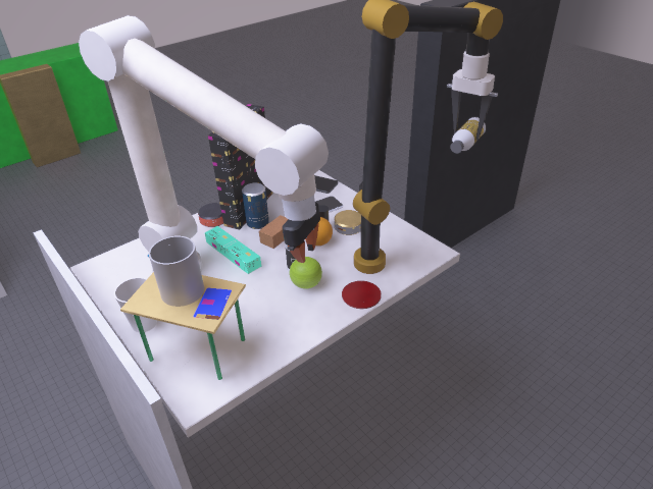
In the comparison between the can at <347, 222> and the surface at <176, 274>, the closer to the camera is the surface at <176, 274>.
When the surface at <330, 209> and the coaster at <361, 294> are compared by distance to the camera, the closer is the coaster at <361, 294>.
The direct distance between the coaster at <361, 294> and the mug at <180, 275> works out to 0.48 m.
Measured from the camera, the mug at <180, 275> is 1.05 m away.
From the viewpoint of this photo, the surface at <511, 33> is 2.24 m away.
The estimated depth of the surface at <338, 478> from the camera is 1.82 m.
